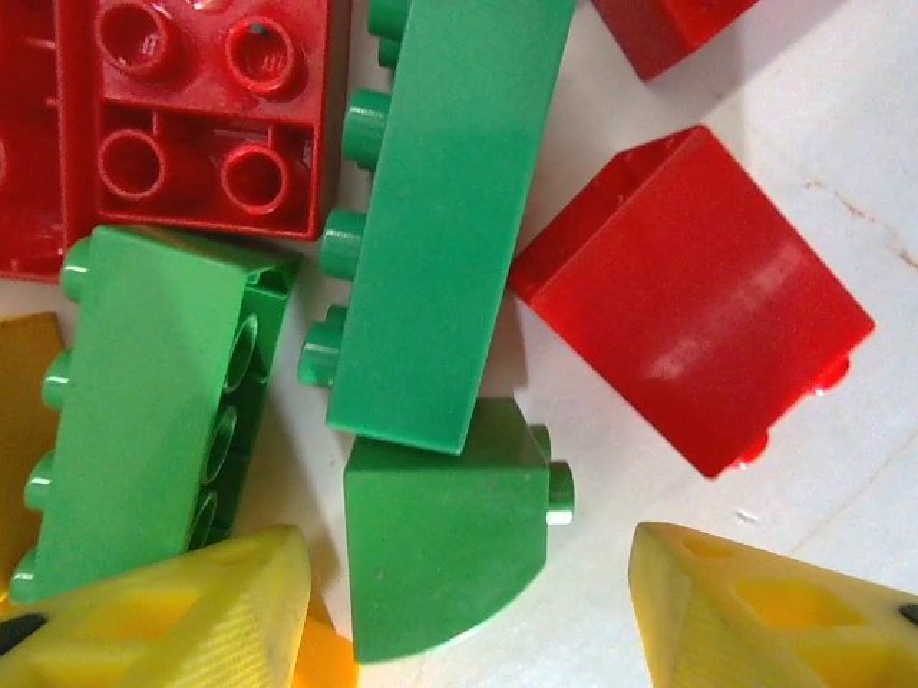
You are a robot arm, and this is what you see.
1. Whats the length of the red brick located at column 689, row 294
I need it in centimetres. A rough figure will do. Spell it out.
five centimetres
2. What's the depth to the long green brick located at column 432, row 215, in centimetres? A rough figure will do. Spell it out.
seven centimetres
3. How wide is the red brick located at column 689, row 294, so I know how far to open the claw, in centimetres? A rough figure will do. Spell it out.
three centimetres
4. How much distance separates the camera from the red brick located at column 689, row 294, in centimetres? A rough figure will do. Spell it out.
seven centimetres
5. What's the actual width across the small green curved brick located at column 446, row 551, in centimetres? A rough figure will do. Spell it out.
three centimetres
